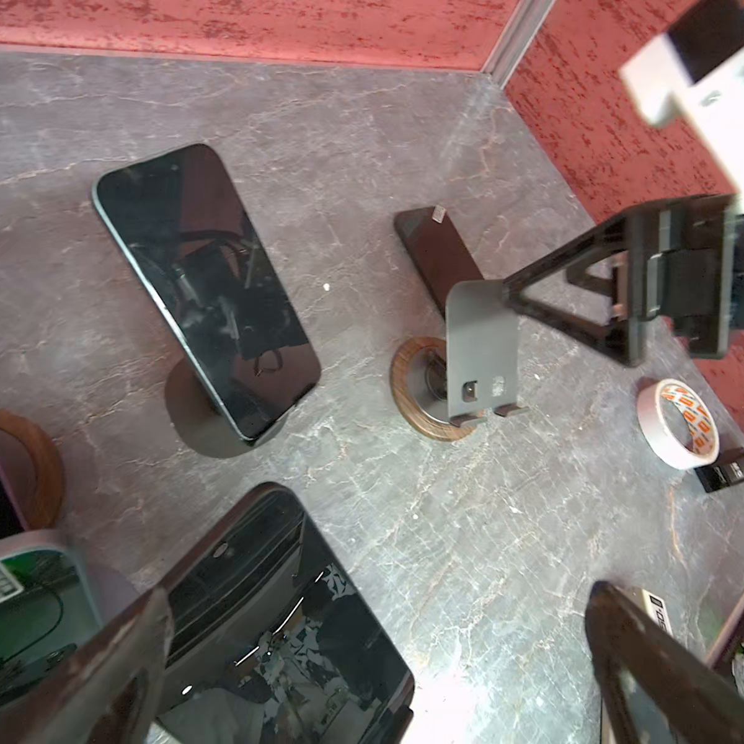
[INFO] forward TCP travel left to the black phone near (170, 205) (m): 0.163
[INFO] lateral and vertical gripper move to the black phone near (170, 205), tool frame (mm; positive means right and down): -102, -62
